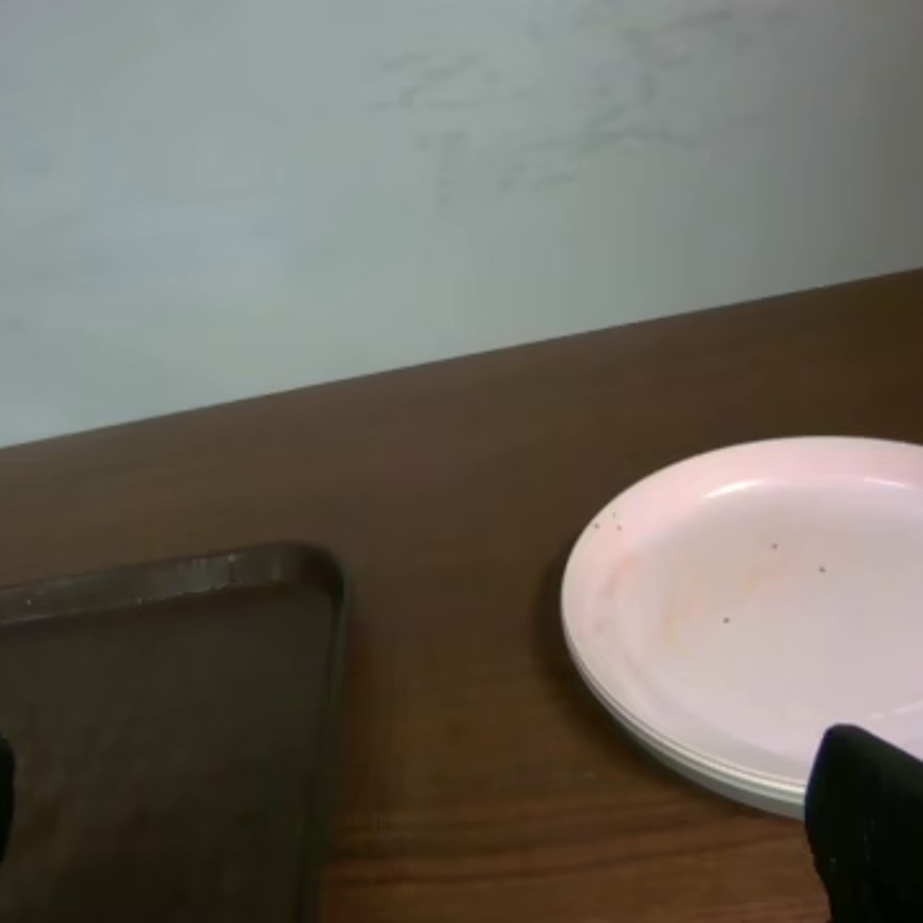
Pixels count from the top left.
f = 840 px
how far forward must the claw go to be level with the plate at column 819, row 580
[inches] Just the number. 8.2
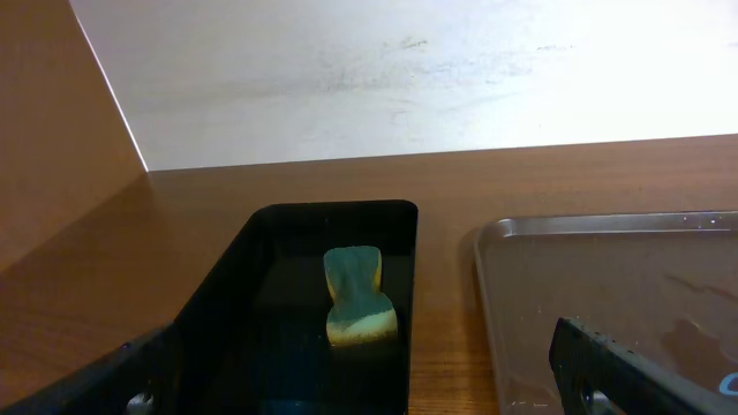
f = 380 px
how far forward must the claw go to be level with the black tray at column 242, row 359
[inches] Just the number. 6.0
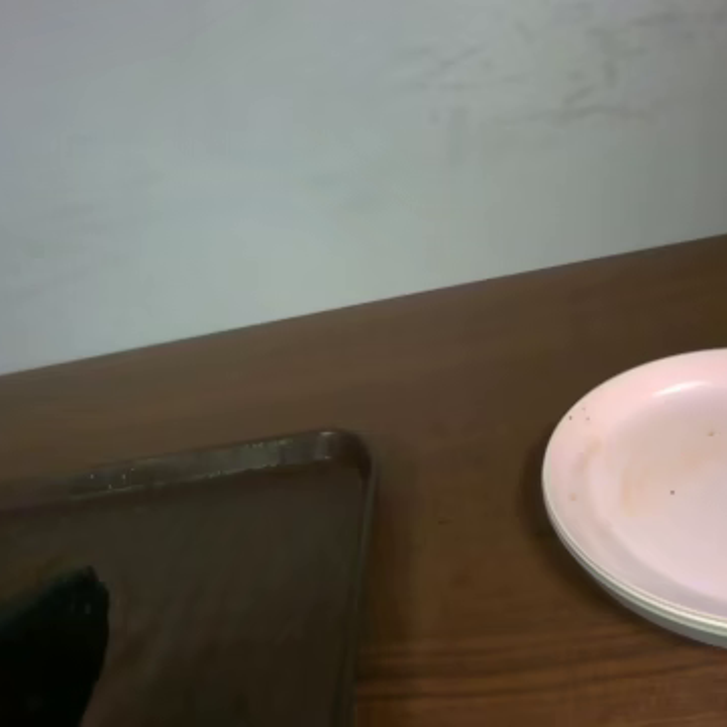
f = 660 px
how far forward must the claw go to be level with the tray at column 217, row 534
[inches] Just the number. 9.2
